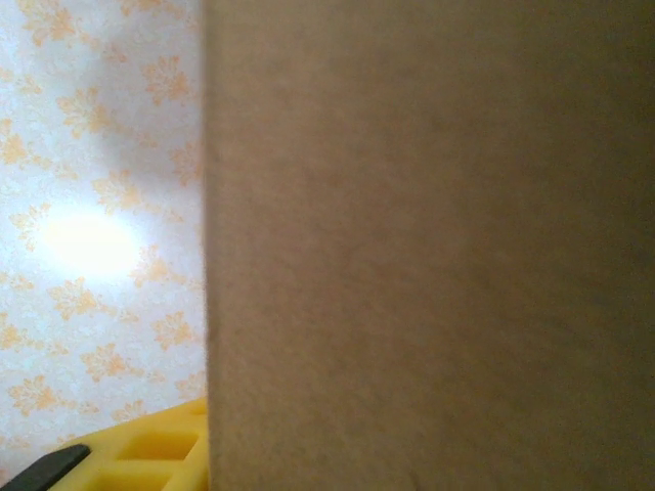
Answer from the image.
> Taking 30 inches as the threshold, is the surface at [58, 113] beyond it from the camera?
No
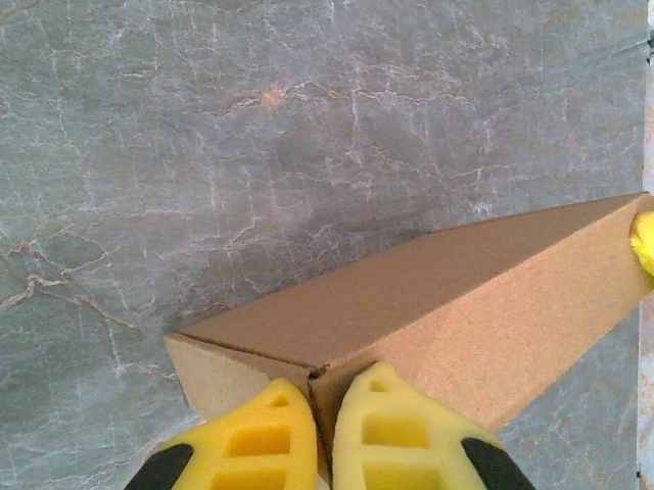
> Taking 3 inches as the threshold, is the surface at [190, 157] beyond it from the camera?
Yes
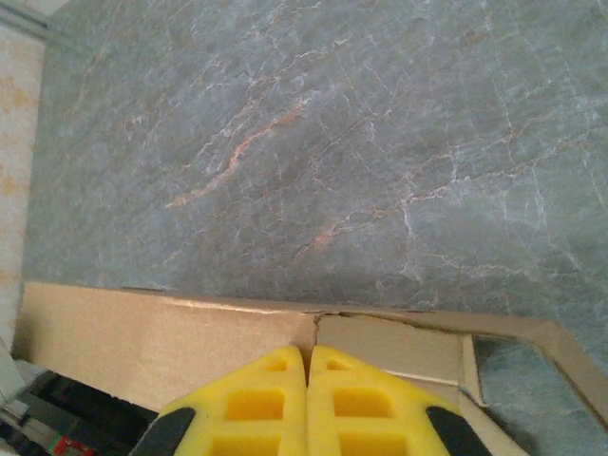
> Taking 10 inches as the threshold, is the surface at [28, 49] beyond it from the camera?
Yes
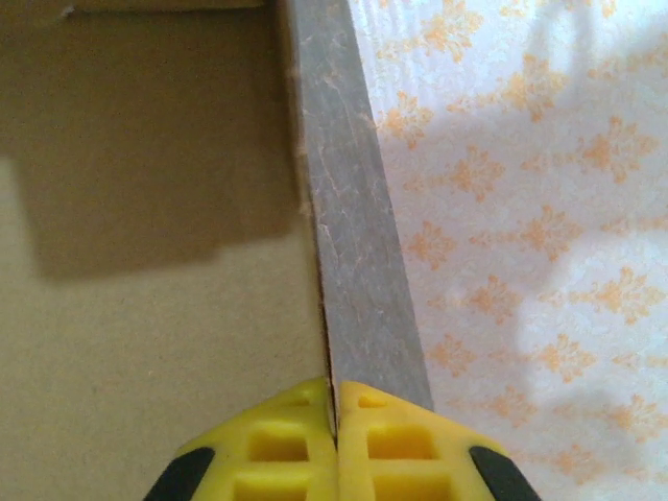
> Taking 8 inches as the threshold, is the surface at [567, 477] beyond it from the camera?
Yes
